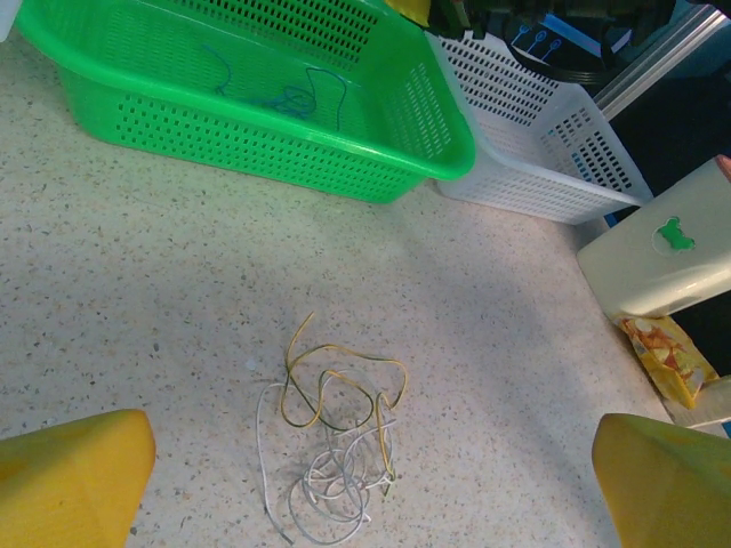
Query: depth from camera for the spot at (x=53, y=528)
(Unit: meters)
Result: 0.067 meters.
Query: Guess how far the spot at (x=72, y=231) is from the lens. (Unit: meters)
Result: 0.299 meters.
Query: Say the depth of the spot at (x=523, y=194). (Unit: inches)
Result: 21.2 inches.
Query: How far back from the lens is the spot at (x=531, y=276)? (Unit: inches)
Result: 21.8 inches.
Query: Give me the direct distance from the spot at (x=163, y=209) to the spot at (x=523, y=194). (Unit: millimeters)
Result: 403 millimeters.
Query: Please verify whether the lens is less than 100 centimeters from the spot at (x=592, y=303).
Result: Yep.
